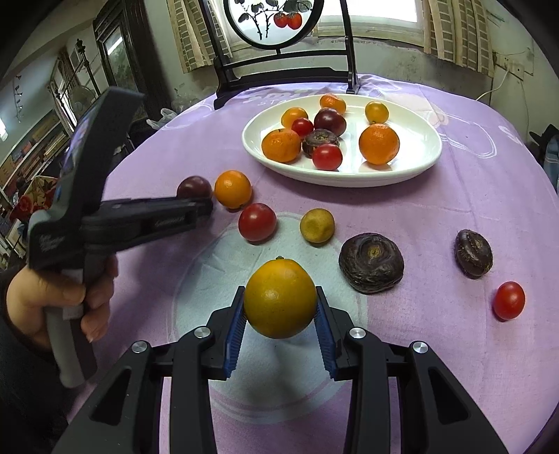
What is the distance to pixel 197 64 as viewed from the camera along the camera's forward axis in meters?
0.778

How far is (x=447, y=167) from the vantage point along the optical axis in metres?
0.195

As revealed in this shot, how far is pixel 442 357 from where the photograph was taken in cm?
9.6

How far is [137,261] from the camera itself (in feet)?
0.657

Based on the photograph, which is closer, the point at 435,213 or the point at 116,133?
the point at 116,133

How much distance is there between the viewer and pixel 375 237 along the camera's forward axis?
14.1 cm

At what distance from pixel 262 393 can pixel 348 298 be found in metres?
0.087

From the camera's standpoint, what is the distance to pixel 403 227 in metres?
0.165

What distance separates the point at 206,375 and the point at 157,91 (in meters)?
1.743

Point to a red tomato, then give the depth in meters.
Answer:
(256,221), 0.169 meters

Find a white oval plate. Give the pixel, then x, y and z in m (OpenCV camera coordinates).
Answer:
(419, 153), at (0.166, -0.101, 0.205)

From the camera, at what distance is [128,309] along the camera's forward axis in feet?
0.541

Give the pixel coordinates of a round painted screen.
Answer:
(279,21)

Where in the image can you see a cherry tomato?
[508,300]

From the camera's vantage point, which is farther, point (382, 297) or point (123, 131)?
point (382, 297)

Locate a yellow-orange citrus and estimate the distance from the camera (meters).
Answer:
[279,302], 0.094 meters

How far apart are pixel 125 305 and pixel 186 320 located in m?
0.084

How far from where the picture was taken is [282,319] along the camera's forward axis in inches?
3.68

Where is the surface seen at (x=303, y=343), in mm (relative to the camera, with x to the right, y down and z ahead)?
(15, 69, 128)

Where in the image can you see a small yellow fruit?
(316, 225)

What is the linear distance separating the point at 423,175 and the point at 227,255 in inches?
8.85

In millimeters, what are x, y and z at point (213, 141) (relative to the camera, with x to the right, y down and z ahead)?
(-115, -163, 328)

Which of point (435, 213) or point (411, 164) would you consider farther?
point (411, 164)
